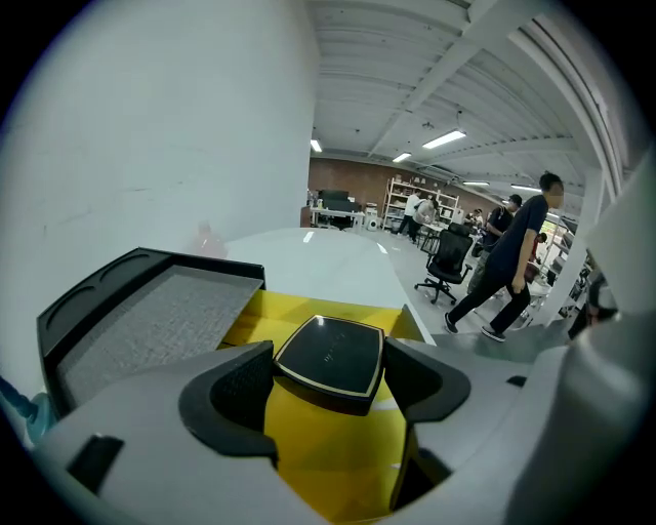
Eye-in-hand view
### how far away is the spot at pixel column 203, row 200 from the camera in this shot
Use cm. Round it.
35

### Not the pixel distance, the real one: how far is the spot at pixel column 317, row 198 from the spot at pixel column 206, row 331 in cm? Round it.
407

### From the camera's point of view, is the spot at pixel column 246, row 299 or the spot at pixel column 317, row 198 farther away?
spot at pixel column 317, row 198

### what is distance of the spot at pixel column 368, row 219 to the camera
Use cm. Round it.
538

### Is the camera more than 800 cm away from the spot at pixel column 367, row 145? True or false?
False

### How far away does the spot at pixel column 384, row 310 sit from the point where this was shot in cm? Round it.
17

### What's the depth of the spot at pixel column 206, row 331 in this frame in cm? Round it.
10

